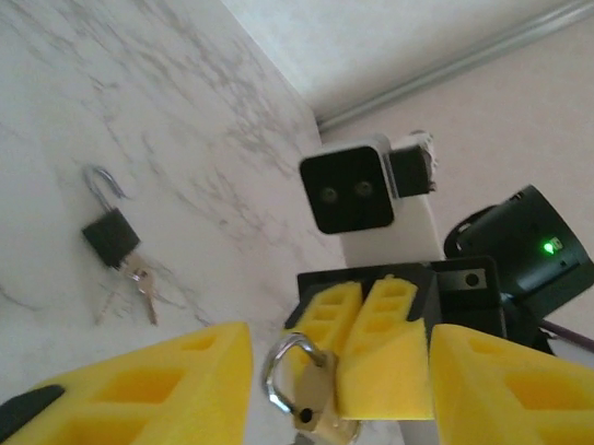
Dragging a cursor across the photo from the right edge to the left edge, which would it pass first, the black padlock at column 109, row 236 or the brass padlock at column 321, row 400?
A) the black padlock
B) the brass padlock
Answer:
B
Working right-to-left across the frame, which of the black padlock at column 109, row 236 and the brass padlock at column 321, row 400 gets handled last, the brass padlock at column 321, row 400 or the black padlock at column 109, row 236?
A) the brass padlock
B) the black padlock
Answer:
B
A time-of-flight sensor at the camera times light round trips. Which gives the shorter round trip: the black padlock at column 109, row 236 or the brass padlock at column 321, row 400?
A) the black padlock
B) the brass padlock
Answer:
B
